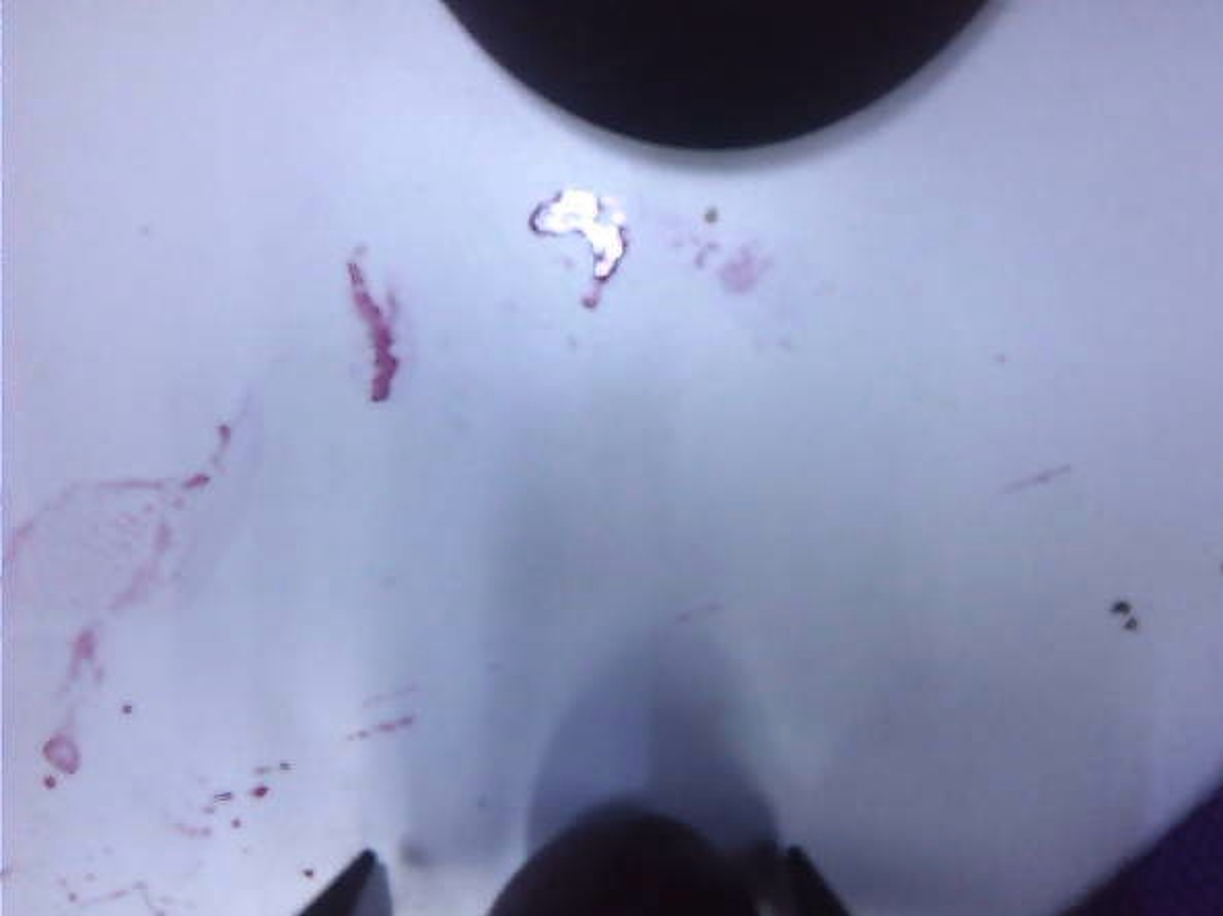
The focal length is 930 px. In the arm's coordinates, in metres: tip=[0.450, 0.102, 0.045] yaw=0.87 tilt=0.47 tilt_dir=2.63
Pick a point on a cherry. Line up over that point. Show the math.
Cherry: at (620, 906)
Going straight down, the gripper lands at: (583, 855)
Gap right in the image ≈ 0.006 m
Gap up in the image ≈ -0.002 m
Image right, in the arm's axes = (cos(yaw), sin(yaw)) = (cos(0.87), sin(0.87)) = (0.645, 0.764)
Image up, in the arm's axes = (-sin(yaw), cos(yaw)) = (-0.764, 0.645)
Move = gap right · image right + gap up · image up = 0.006 · (0.645, 0.764) + (-0.002) · (-0.764, 0.645) = (0.005, 0.003) m
New position = tip + move = (0.450, 0.102) + (0.005, 0.003) = (0.455, 0.105) m
Length of the move = √(0.005² + 0.003²) = 0.006 m
Lined up before the move (within 0.02 m)? 0.006 < 0.02, so yes
